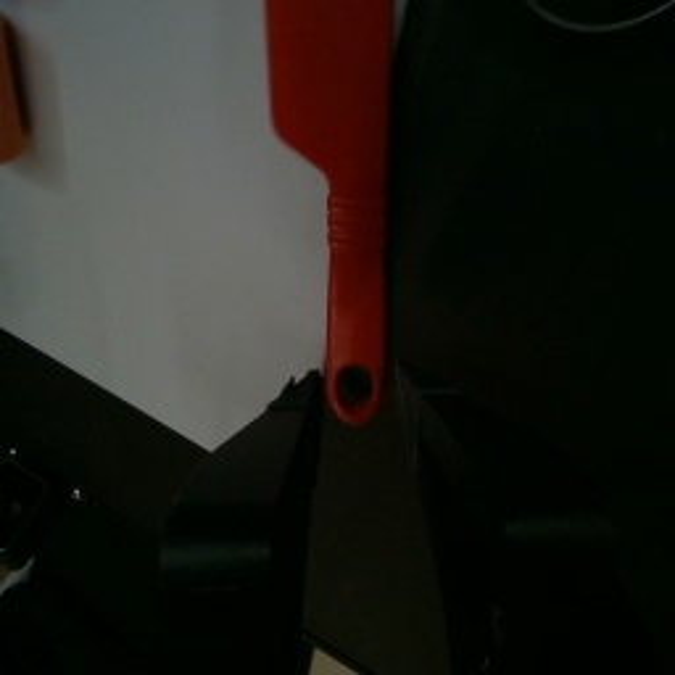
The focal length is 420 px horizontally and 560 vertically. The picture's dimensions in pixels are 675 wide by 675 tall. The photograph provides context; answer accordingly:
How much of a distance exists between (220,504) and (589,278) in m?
0.118

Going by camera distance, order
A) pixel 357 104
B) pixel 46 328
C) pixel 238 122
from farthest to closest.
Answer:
1. pixel 46 328
2. pixel 238 122
3. pixel 357 104

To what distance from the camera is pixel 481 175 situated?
12.8cm

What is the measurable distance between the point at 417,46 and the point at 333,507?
6.13 inches

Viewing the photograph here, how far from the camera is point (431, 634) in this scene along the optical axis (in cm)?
21.4

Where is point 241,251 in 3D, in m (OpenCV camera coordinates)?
(-0.041, -0.026, 0.172)

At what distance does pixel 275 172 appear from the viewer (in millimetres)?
154

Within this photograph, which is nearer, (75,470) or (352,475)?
(352,475)

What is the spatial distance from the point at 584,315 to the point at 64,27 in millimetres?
210

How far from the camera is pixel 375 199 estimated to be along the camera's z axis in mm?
125

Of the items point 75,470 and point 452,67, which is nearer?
point 452,67

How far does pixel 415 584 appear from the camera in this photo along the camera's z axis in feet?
0.672

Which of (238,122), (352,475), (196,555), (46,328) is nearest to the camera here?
(196,555)

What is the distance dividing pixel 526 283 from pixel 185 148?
133mm

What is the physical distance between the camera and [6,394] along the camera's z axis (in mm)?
284

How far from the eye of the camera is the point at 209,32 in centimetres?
14.4

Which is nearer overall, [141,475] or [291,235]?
[291,235]

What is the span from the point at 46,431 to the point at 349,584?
0.729ft

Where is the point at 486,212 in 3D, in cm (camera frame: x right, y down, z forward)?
(4.7, -2.9, 13.2)

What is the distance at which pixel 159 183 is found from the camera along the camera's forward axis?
0.174 meters

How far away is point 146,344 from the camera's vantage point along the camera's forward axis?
0.213 metres

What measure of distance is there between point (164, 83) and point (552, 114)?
0.445 feet

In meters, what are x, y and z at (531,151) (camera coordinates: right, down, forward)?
(0.057, -0.041, 0.121)
